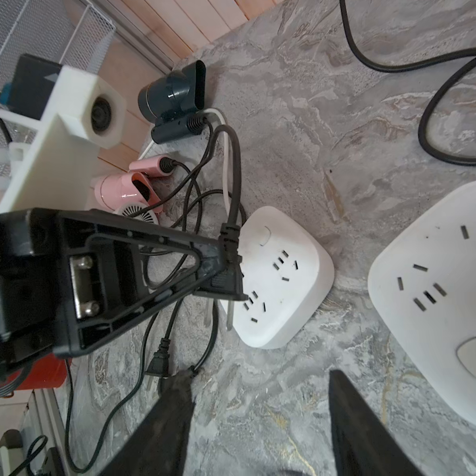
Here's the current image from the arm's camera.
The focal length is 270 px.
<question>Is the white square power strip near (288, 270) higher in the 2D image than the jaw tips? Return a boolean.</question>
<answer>True.</answer>
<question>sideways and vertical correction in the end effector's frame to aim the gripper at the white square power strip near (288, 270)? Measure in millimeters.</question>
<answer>You'd move 20 mm to the right and 30 mm down.</answer>
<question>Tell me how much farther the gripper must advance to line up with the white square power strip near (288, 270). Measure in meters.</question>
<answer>Still 0.115 m.</answer>
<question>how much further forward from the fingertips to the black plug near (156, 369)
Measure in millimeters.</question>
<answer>Close to 145 mm.</answer>
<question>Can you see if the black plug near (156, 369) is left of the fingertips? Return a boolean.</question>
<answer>True</answer>
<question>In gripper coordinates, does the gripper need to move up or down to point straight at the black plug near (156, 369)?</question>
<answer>For pointing at the black plug near (156, 369), the required vertical shift in gripper coordinates is down.</answer>
